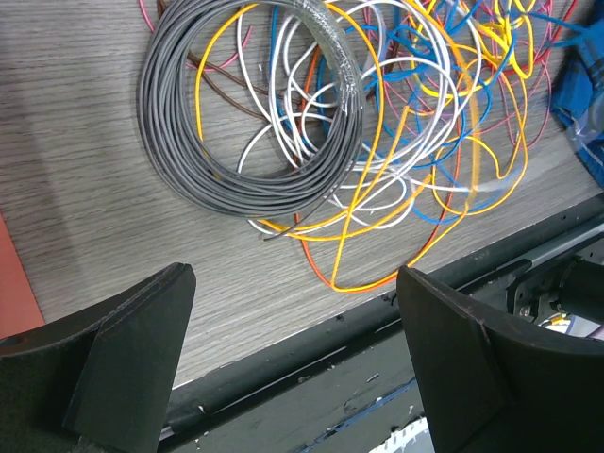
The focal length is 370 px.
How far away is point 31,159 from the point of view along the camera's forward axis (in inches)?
6.29

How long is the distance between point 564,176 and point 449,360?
0.39 metres

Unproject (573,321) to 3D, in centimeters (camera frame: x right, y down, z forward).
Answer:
(34.2, 11.7, 46.3)

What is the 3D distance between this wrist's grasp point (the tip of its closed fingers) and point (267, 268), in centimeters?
8.6

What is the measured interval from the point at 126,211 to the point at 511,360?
0.17 m

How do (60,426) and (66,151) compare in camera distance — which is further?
(66,151)

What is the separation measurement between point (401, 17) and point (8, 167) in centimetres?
23.1

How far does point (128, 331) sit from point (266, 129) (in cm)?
14.2

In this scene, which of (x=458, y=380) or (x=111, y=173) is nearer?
(x=458, y=380)

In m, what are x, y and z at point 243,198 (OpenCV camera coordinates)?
(-0.031, -0.016, 0.198)

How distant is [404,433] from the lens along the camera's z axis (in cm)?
34.5

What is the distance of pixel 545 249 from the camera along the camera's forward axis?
1.383 ft

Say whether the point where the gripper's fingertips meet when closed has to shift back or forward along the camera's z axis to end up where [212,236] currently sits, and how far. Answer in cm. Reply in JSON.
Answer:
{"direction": "forward", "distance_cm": 6.0}

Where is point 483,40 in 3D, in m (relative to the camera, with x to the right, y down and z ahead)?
(0.136, -0.142, 0.276)

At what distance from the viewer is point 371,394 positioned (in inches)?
12.23

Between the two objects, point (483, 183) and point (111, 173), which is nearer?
point (111, 173)

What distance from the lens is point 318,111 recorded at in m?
0.22

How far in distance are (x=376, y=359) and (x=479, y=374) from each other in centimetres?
23.7

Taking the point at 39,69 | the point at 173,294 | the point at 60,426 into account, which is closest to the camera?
the point at 60,426

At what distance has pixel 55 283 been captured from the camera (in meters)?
0.18

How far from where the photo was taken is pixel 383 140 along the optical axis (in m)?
0.25

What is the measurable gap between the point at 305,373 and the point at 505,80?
0.28 m

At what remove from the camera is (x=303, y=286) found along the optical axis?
9.84 inches

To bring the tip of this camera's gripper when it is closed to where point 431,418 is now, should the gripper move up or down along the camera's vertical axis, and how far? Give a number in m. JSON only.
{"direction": "down", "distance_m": 0.039}

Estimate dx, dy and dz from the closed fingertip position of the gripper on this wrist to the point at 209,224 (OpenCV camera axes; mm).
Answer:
(-49, -21, 58)

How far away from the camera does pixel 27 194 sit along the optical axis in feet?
0.53

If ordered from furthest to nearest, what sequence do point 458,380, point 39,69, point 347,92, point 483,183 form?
point 483,183
point 347,92
point 39,69
point 458,380
